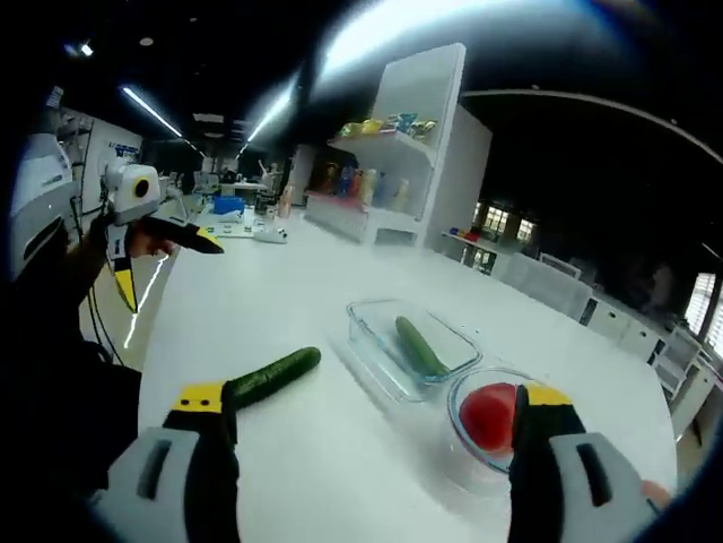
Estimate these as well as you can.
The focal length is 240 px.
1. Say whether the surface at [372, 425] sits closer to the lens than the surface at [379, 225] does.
Yes.
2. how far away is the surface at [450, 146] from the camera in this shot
2.716m.
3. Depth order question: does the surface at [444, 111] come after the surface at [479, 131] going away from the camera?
No.
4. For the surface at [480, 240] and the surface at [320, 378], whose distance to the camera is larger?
The surface at [480, 240], I'd say.
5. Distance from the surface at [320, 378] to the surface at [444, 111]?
Roughly 1.331m in a straight line.
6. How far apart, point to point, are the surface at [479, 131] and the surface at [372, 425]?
That's roughly 3.896m.
